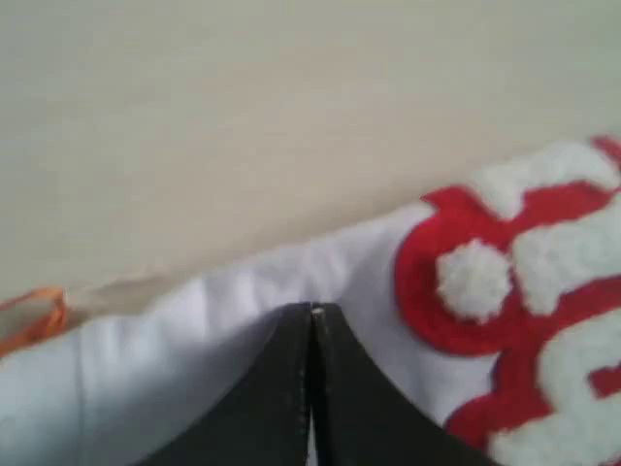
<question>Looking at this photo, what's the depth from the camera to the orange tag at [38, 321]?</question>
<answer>0.140 meters</answer>
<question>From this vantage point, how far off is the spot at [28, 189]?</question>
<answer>0.156 meters</answer>
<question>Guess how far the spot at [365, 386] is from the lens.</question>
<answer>0.079 meters</answer>
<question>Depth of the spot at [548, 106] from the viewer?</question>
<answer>0.191 meters</answer>
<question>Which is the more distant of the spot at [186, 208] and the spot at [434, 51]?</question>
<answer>the spot at [434, 51]</answer>
